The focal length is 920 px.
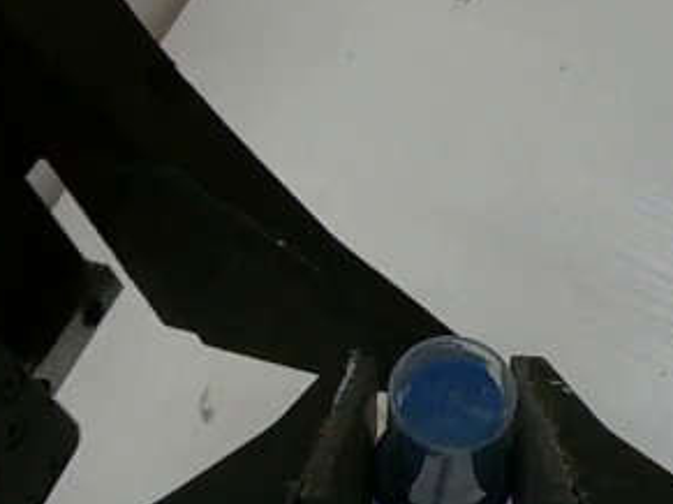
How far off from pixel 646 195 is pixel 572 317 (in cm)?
6.2

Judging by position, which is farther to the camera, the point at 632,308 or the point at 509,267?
the point at 509,267

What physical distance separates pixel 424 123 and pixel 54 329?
1.099ft

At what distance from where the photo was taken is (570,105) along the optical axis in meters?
0.428

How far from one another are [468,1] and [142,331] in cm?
27.9

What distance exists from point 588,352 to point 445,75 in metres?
0.195

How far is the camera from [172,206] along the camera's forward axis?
6.33 inches

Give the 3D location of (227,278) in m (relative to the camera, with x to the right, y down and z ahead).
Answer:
(-0.020, 0.005, 0.172)

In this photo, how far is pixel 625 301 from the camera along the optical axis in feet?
1.193

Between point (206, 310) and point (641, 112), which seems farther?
point (641, 112)

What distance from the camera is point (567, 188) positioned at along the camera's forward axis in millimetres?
408

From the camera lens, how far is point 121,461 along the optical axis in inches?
21.00

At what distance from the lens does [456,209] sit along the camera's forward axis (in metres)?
0.447

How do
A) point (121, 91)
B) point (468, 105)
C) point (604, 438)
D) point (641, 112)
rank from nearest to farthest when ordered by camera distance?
point (604, 438) → point (121, 91) → point (641, 112) → point (468, 105)

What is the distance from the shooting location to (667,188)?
37.4 cm

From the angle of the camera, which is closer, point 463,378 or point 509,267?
point 463,378

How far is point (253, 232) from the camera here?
0.513 ft

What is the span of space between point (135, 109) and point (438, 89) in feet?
1.184

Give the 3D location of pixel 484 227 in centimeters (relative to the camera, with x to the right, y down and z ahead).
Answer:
(7.1, -1.2, 43.0)

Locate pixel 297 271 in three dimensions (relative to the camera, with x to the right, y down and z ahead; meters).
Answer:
(-0.006, 0.003, 0.159)

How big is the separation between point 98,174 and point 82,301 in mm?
36

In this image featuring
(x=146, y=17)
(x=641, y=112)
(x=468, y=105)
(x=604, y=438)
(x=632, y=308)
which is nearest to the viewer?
(x=604, y=438)

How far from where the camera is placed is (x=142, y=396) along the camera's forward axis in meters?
0.548
